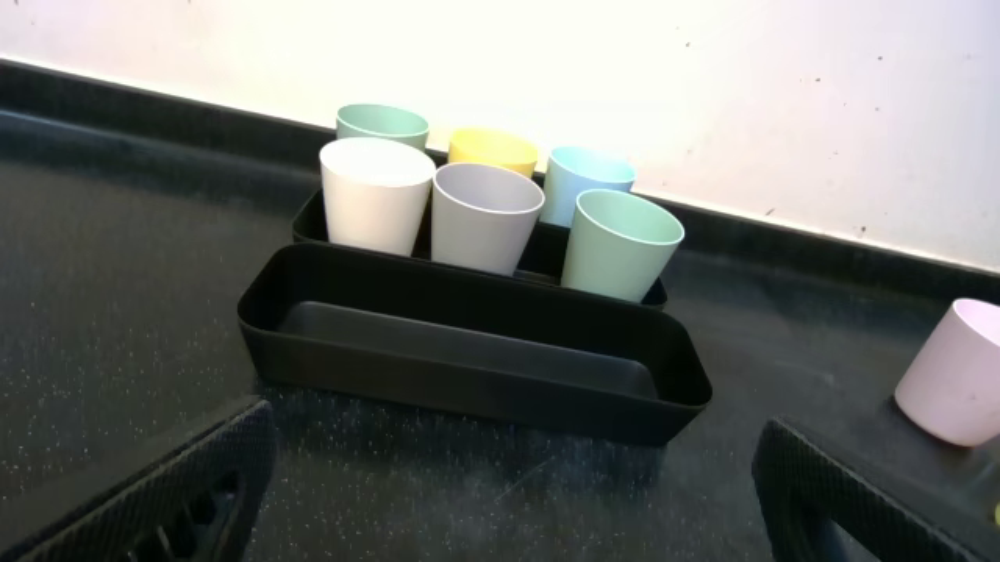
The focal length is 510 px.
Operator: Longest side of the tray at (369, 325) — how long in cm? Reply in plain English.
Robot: Around 26.1 cm, longest side.
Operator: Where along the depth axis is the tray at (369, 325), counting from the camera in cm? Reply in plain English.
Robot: About 32.9 cm.
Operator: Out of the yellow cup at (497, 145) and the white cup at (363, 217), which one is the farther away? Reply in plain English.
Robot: That would be the yellow cup.
